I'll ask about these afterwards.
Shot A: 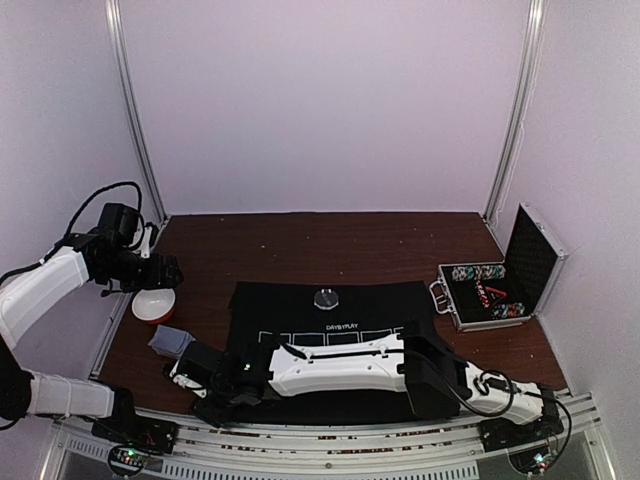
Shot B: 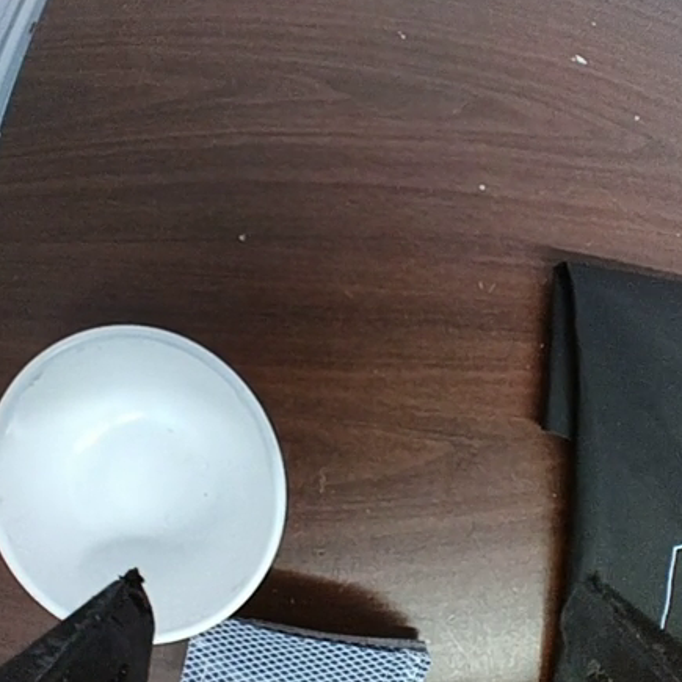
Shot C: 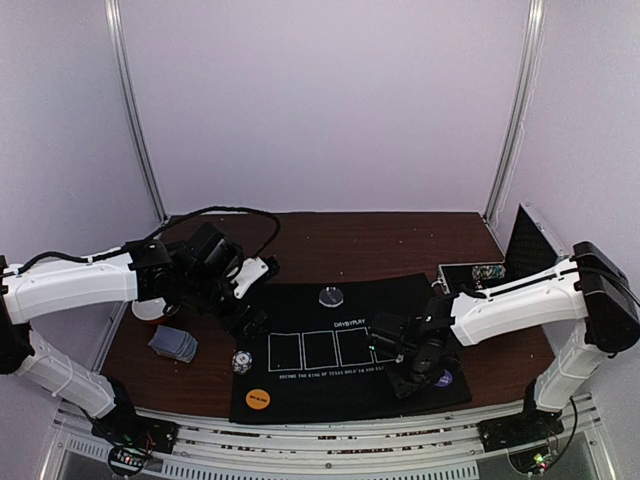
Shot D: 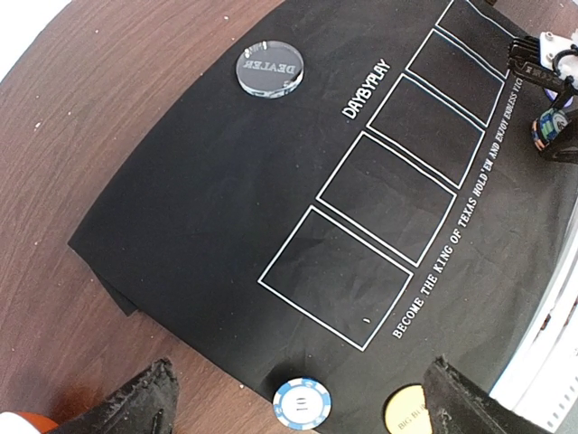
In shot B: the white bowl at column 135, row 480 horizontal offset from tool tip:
left: 0.097 metres
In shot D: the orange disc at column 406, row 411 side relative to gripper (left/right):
right
